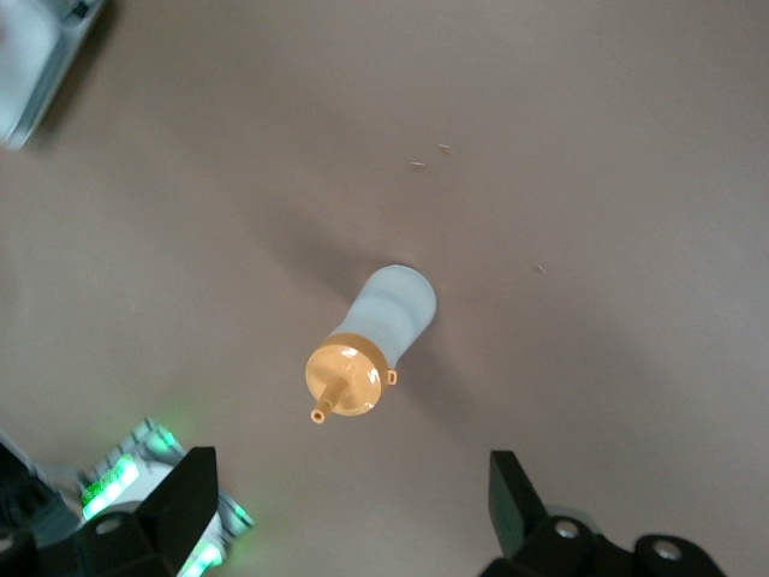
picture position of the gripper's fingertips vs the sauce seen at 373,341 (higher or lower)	lower
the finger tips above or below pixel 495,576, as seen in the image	above
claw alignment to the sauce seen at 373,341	right: 0.3 cm and up: 1.4 cm
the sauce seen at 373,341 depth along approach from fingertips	12.3 cm
